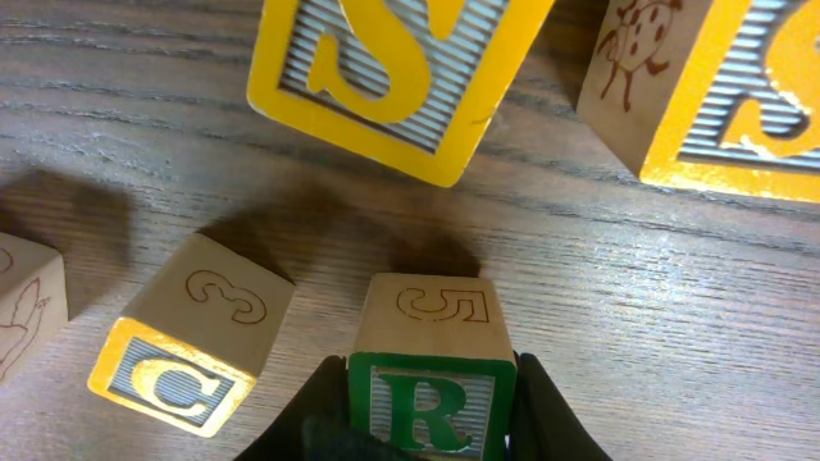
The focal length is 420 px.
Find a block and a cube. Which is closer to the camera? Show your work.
Block: at (186, 350), depth ≈ 8.3 cm
Cube: at (698, 103), depth ≈ 5.1 cm
Compare the depths: 5.1 < 8.3
Closer: cube
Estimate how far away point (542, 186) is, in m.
0.092
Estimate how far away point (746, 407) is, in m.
0.128
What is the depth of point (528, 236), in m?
0.099
